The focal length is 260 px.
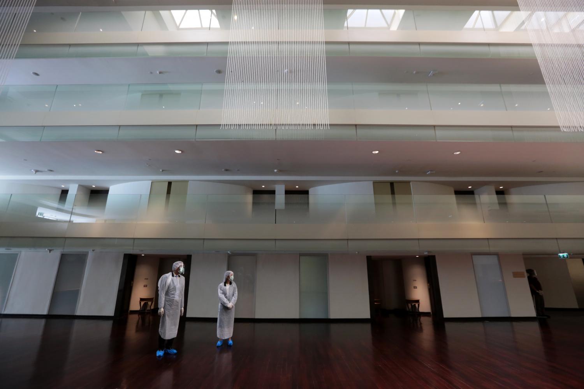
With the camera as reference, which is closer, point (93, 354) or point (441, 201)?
point (93, 354)

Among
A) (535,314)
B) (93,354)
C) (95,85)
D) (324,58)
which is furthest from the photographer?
(535,314)

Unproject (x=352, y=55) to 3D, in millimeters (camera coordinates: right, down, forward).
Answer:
(1762, -4065, 7562)

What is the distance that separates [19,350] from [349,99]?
29.9ft

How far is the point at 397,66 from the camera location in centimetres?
795

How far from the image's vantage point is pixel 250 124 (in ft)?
20.7

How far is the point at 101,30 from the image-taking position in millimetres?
8078

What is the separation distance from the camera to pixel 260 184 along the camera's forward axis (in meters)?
10.1

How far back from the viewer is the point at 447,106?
23.2 ft

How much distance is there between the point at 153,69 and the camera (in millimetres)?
8008

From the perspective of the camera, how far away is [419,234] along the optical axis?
7.86m

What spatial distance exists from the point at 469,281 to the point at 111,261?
42.2 feet

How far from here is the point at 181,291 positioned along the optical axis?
5.35m

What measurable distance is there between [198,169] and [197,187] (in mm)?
921

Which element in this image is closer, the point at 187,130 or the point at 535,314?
the point at 187,130

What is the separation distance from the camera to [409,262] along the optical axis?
35.2ft

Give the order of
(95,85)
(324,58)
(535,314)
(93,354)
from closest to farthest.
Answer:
(93,354)
(324,58)
(95,85)
(535,314)

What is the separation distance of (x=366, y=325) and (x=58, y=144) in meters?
10.3

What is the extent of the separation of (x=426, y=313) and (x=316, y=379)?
828 centimetres

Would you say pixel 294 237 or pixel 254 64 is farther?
pixel 294 237

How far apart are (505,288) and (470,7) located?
9407 millimetres

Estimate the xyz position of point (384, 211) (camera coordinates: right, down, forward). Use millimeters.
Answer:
(2919, 532, 8117)

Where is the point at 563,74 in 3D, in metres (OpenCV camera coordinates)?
(5.55, -2.46, 5.29)
